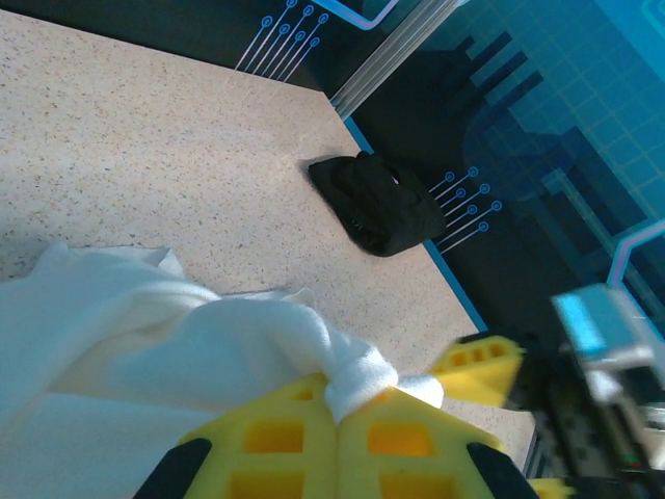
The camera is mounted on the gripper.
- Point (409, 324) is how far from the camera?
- 555 mm.
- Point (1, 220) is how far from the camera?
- 276 mm.
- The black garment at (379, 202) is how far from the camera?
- 568 mm.
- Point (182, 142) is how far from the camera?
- 440 mm.
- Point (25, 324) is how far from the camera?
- 210 mm.
